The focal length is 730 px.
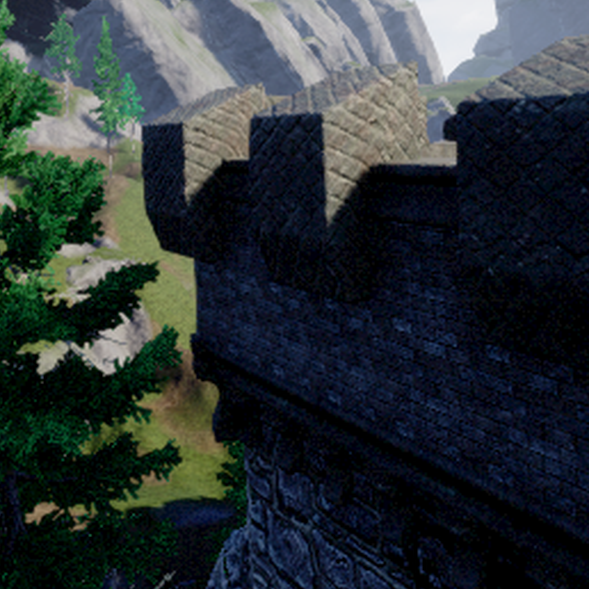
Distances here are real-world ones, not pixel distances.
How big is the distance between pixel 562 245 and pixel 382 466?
11.8 feet

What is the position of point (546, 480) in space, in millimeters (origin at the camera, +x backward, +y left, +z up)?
(-5728, -1867, -1319)

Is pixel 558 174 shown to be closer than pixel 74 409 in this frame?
Yes

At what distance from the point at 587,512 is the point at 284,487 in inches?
204

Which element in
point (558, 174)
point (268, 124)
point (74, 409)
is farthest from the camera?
point (74, 409)

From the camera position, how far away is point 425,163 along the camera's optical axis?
6294 millimetres

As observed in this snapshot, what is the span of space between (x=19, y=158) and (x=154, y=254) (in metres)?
58.5

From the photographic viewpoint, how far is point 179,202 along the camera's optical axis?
30.3ft

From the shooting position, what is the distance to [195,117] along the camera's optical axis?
9008 millimetres

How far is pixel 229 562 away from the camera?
495 inches

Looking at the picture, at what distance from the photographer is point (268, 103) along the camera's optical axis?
12.4 meters

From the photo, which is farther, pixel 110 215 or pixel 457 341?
pixel 110 215

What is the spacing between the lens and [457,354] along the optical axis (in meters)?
6.28

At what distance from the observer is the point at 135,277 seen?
10.7 meters

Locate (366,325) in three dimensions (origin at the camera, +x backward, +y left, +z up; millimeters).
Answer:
(-7254, -702, -252)

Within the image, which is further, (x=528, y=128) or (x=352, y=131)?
(x=352, y=131)

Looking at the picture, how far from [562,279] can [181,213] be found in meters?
5.62

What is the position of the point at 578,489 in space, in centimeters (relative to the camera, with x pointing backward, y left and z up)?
(-550, -201, -133)

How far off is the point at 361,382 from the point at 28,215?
14.1 ft

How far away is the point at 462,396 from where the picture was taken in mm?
6315

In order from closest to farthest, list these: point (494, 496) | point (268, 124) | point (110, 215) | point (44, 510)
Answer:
point (494, 496), point (268, 124), point (44, 510), point (110, 215)

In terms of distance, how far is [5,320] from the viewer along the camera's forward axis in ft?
27.0

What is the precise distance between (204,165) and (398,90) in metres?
3.16
